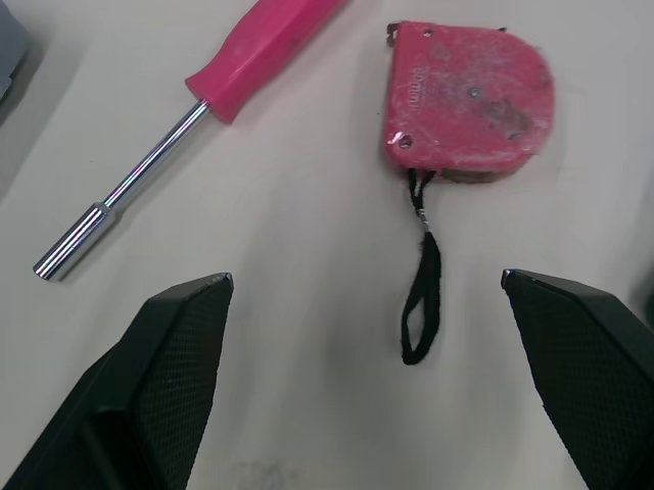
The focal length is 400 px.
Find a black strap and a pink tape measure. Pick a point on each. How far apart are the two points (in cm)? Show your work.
Black strap: pixel (425, 290), depth: about 13.1 cm
Pink tape measure: pixel (471, 106), depth: about 13.4 cm
Offset across the image: about 6.4 cm
Depth offset = 13.4 - 13.1 = 0.3 cm
Distance = sqrt(offset across the image^2 + depth offset^2) = sqrt(6.4^2 + 0.3^2) = 6.4 cm
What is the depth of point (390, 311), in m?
0.13
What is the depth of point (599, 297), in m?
0.07
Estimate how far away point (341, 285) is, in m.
0.14
